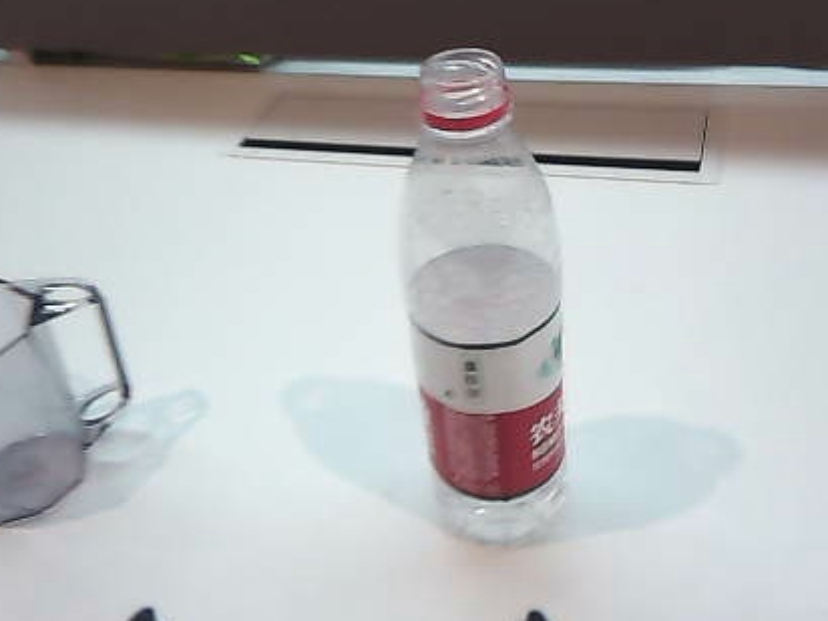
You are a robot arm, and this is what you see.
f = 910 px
The distance separating the mug at [11, 408] and the bottle at [481, 238] is roughly 9.8 in.
The width across the bottle at [481, 238] works out to 2.3 in.
From the camera's viewpoint, the closer of the bottle at [481, 238] and the mug at [11, 408] is the bottle.
